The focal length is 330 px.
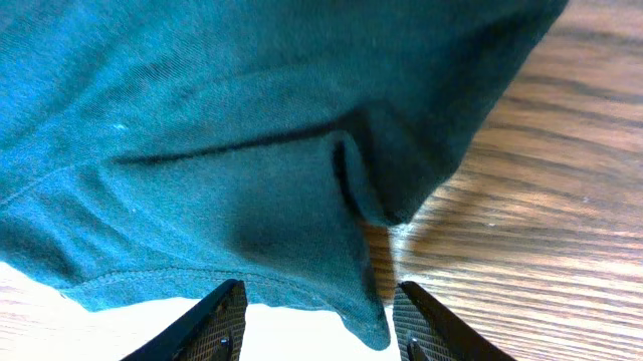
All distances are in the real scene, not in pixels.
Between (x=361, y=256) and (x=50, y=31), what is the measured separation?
0.360 feet

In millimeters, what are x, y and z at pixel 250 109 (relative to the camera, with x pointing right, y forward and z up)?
(-18, 87, 19)

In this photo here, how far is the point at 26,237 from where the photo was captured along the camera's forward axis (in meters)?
0.133

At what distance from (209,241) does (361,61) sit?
7.3 cm

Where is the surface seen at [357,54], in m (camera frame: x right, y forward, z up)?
(0.009, 0.075, 0.029)

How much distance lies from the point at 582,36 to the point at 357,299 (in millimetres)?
89

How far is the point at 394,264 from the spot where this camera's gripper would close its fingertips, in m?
0.027

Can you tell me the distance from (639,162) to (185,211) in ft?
0.388

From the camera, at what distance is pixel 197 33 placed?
0.081 metres

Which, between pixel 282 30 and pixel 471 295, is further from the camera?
pixel 471 295

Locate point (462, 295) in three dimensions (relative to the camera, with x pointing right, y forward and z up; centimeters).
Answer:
(4.6, 10.2, -3.7)

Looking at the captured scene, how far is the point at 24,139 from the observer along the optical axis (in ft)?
0.362

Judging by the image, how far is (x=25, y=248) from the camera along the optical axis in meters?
0.135

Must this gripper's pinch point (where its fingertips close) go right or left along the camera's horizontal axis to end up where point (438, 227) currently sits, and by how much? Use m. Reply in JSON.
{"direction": "right", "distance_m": 0.034}

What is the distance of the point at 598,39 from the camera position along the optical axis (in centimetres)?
6.3

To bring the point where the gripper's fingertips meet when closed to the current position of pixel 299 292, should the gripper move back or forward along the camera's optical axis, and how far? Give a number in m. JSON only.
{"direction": "forward", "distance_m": 0.023}

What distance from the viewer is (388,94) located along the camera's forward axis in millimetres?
78

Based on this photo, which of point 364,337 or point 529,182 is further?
point 364,337

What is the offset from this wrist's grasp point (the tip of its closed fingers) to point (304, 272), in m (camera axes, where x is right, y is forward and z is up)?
(-0.004, 0.010, 0.005)

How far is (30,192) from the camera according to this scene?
12.3 centimetres

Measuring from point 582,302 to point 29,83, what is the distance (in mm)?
176

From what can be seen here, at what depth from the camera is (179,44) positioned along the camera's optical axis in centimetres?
8.3

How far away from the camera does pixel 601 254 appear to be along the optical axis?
84mm

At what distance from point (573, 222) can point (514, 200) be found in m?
0.015

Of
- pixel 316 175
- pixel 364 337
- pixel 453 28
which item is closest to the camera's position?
pixel 453 28

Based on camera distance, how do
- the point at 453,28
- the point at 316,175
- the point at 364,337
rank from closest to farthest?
the point at 453,28
the point at 316,175
the point at 364,337

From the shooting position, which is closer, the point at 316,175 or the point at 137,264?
the point at 316,175
